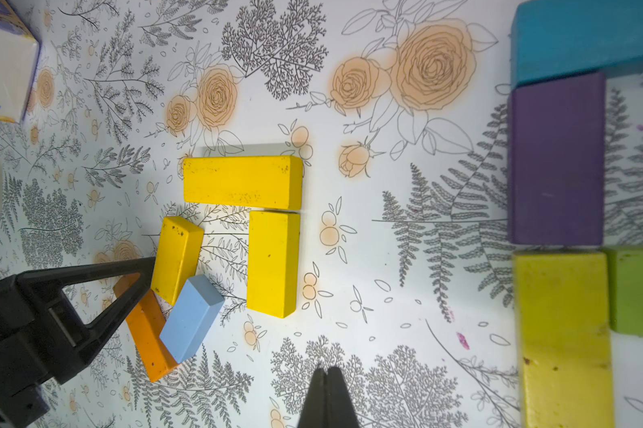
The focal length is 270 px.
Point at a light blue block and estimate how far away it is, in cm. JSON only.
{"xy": [191, 318], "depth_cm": 20.1}
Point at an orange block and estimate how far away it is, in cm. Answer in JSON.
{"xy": [145, 332], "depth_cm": 22.7}
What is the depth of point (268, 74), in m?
0.179
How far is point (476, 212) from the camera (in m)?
0.133
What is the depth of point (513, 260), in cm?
12.3
